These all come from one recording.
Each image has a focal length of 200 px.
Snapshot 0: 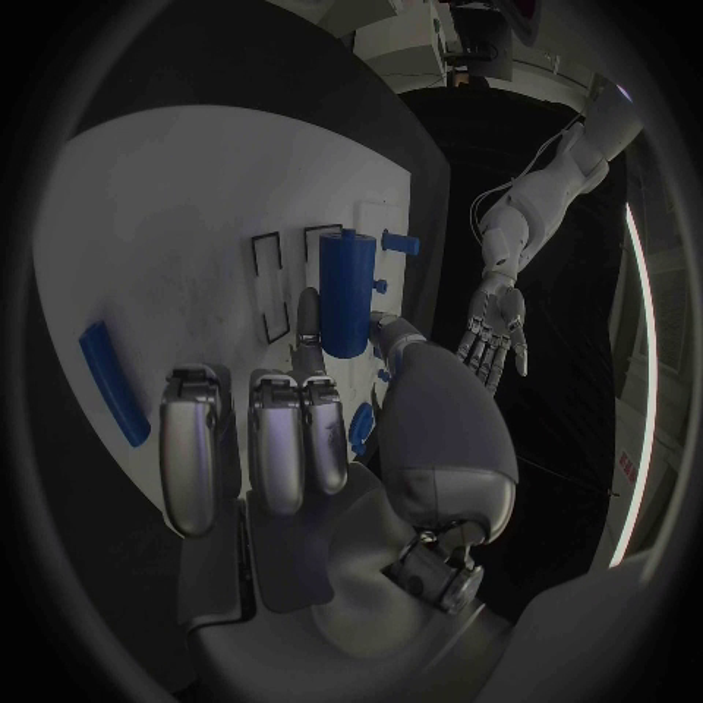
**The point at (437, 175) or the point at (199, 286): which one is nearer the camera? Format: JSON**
{"result": "point at (199, 286)"}

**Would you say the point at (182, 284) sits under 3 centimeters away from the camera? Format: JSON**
{"result": false}

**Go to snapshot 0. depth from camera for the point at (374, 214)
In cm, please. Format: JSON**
{"result_cm": 19.6}

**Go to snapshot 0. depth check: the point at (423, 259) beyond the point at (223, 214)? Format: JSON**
{"result": true}

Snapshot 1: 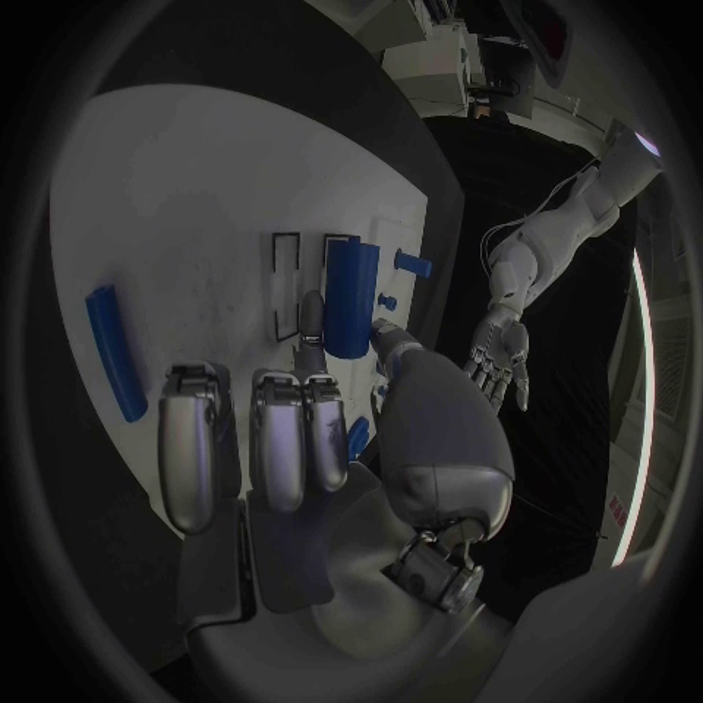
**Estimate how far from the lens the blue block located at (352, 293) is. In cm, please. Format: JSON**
{"result_cm": 10.9}

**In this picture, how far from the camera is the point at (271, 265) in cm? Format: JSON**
{"result_cm": 10.6}

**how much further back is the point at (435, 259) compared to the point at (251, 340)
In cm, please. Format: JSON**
{"result_cm": 27.1}

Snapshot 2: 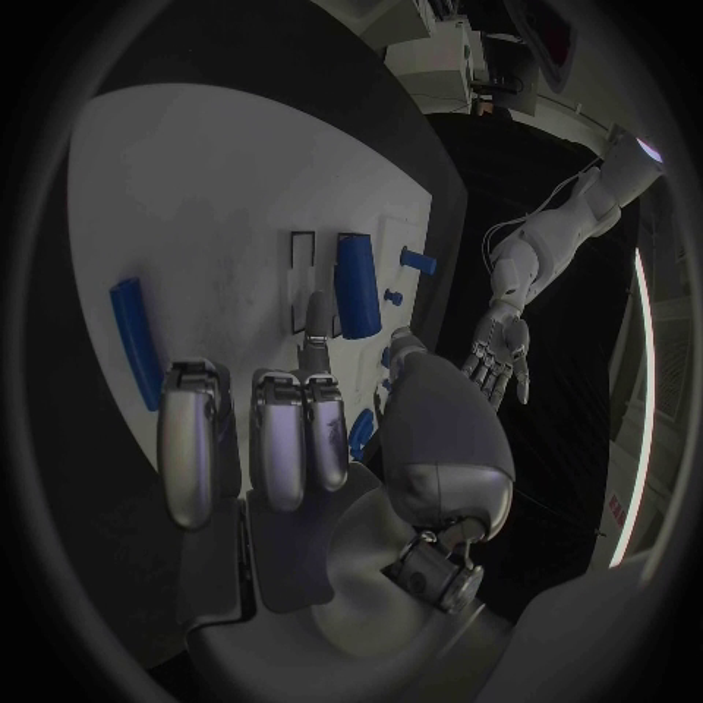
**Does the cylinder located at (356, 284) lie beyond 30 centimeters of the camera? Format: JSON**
{"result": false}

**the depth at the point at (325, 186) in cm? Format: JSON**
{"result_cm": 12.5}

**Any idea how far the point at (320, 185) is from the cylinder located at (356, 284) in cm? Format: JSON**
{"result_cm": 6.5}

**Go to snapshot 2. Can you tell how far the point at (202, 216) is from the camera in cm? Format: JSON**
{"result_cm": 7.4}

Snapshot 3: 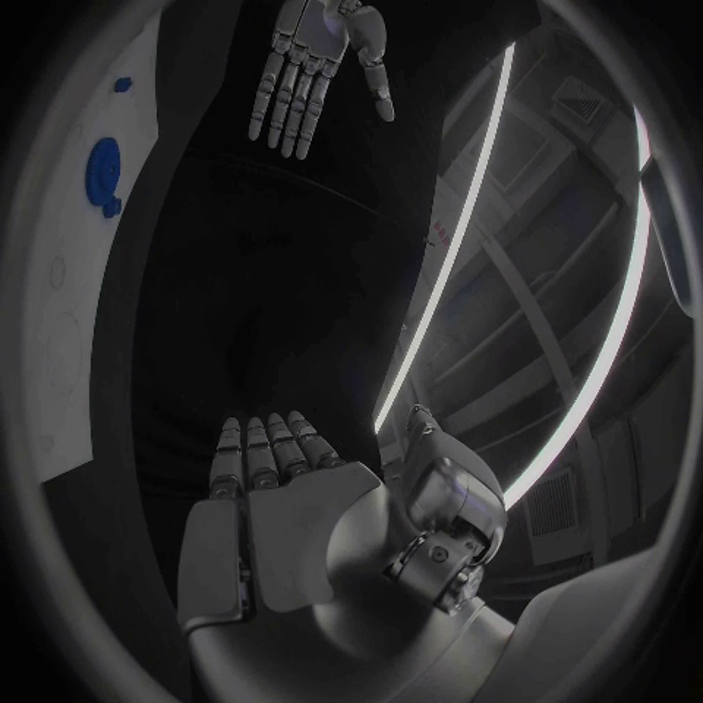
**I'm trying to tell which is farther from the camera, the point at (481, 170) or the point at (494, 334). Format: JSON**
{"result": "point at (494, 334)"}

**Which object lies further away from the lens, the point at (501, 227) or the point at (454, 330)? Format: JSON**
{"result": "point at (454, 330)"}

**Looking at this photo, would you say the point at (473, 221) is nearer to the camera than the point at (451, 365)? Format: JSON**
{"result": true}

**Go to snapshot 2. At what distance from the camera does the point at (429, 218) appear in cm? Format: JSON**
{"result_cm": 29.3}

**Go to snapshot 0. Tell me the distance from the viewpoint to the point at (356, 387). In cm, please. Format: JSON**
{"result_cm": 27.7}

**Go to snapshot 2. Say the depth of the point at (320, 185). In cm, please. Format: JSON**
{"result_cm": 12.1}

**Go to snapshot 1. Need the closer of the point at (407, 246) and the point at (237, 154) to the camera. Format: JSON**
{"result": "point at (237, 154)"}

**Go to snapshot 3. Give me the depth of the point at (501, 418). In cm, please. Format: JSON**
{"result_cm": 200.1}

